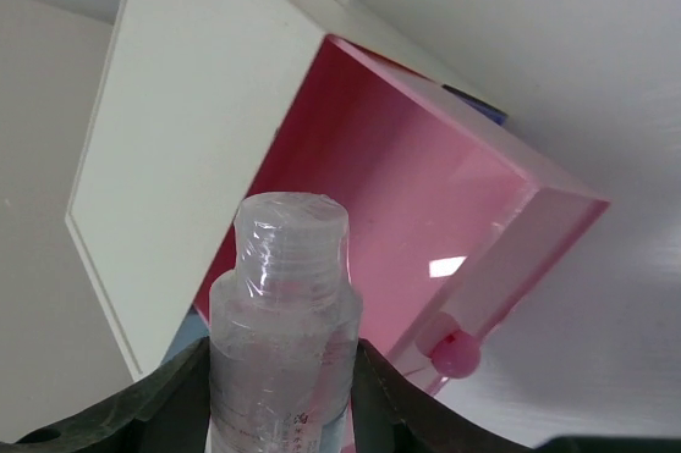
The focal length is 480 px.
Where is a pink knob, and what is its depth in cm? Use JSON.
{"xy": [454, 355], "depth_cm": 18.4}
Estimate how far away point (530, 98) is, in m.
0.274
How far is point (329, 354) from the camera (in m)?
0.120
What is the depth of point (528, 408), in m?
0.282
